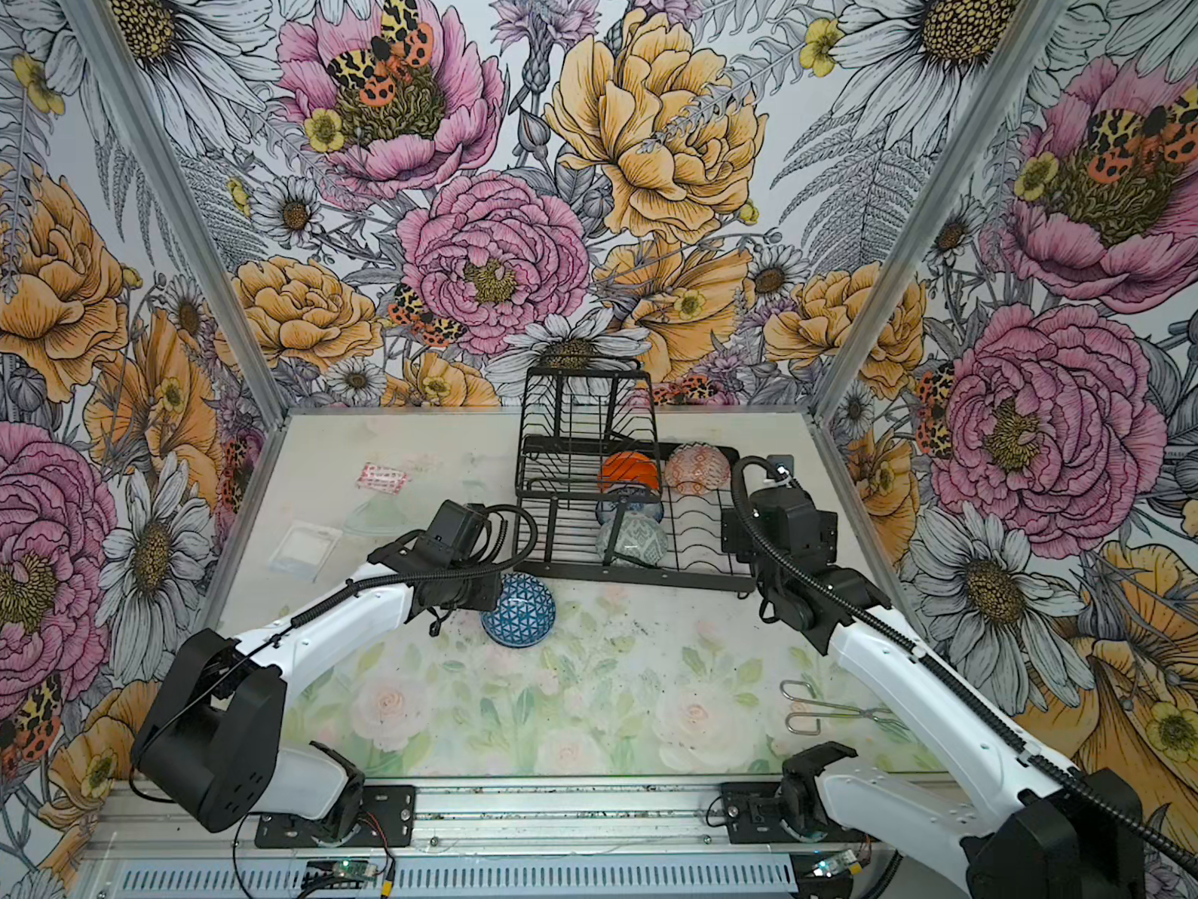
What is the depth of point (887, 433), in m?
1.070
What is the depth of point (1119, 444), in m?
0.653
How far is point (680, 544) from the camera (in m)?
1.014
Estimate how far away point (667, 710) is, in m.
0.849
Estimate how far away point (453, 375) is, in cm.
120.9
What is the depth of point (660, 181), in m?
0.916
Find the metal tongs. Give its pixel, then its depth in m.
(782, 683), 0.868 m
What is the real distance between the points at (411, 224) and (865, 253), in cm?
79.2
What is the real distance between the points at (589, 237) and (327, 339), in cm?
54.8
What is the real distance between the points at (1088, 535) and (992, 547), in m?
0.145
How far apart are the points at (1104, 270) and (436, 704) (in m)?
1.014
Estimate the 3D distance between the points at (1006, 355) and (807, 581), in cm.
55.3
